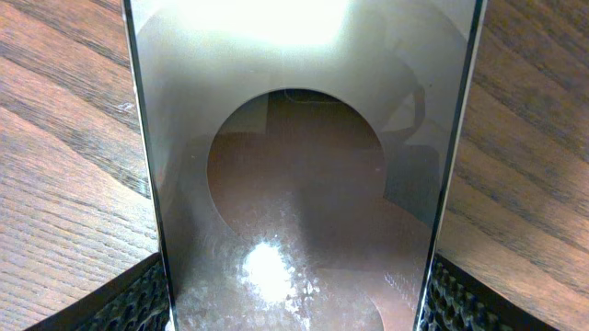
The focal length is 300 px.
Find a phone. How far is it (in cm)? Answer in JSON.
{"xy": [301, 93], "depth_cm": 7.5}
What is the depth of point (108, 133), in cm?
8.1
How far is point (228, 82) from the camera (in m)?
0.074
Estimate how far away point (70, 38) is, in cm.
7.3
